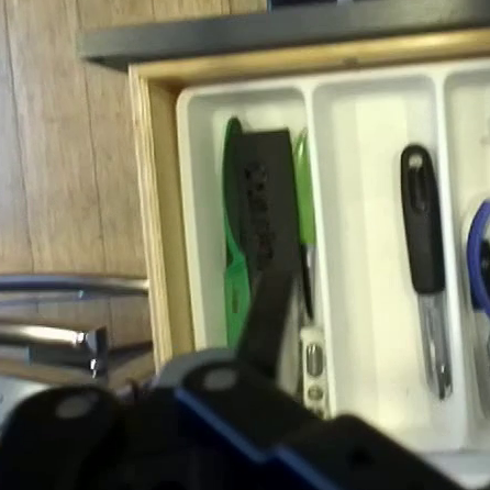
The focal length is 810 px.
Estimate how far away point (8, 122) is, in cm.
149.3
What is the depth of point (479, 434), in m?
0.58
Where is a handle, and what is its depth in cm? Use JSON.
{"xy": [414, 165], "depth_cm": 57.8}
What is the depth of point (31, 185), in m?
1.49
